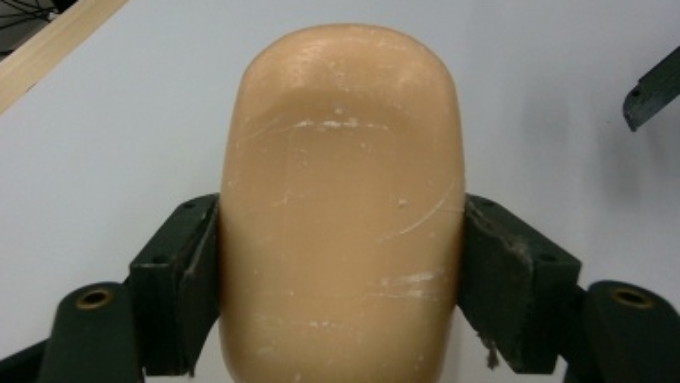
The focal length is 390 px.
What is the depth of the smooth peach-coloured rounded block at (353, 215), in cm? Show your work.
True size ≈ 5.6 cm
Endpoints: (219, 215), (461, 215)
Size in pixels = 461 - 219 = 242 px
Depth = focal length × true size / size in pixels = 390 × 5.6 / 242 = 9.0 cm
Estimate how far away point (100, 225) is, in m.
0.231
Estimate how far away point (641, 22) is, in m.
0.320
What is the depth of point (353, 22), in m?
0.342
